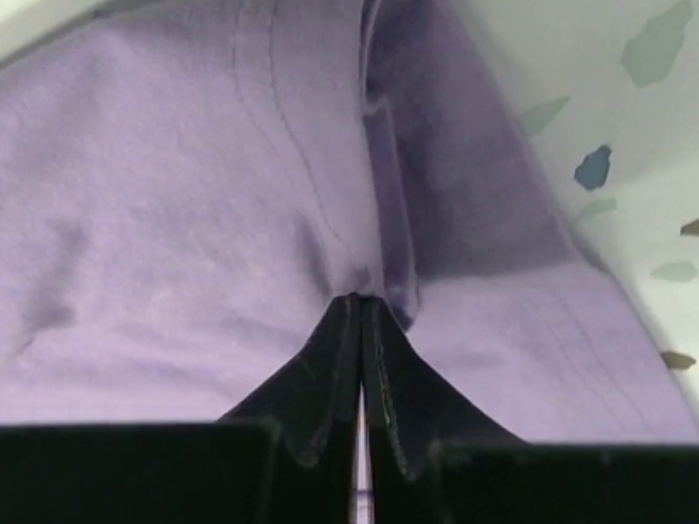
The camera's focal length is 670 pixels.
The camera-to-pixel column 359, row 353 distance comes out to 108 millimeters.
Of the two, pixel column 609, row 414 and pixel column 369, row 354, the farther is pixel column 609, row 414.
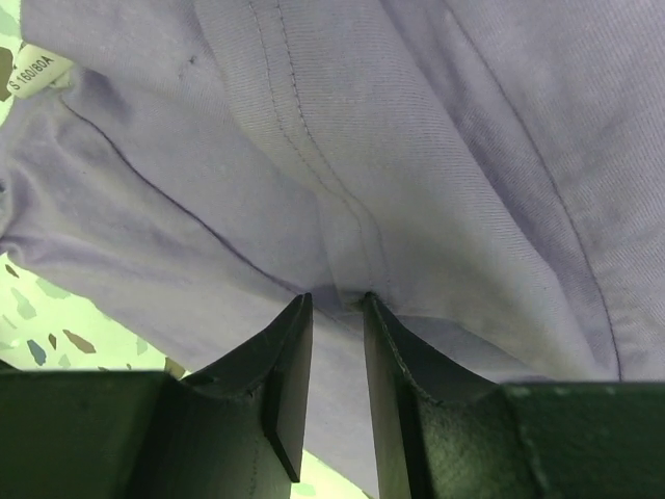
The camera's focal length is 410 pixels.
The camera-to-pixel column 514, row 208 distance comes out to 112 millimeters.
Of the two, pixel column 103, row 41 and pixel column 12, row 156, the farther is pixel column 12, row 156.
